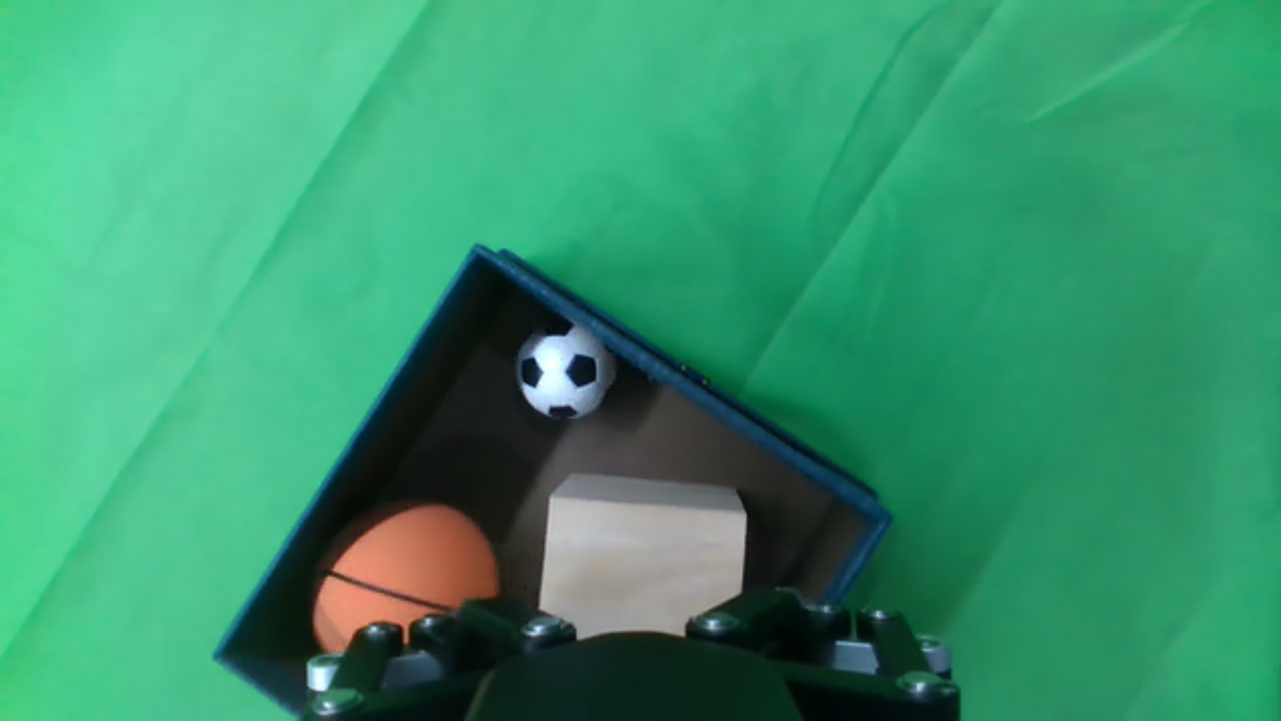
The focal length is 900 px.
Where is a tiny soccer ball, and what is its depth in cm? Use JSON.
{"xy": [565, 375], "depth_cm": 30.0}
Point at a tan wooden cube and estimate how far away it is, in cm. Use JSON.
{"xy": [645, 557], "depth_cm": 26.9}
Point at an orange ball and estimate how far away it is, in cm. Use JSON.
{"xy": [407, 577], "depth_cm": 28.0}
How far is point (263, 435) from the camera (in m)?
0.344
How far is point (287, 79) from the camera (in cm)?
34.5
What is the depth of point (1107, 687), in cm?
32.8
